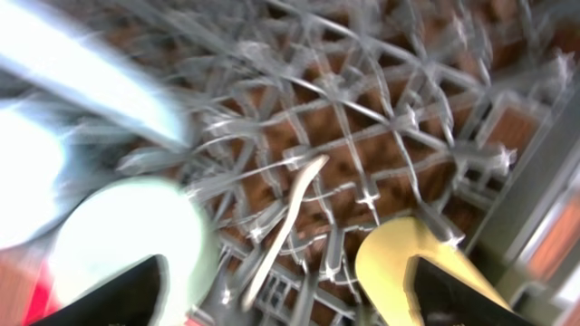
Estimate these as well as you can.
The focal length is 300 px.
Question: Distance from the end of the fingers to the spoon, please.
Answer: 0.152 m.

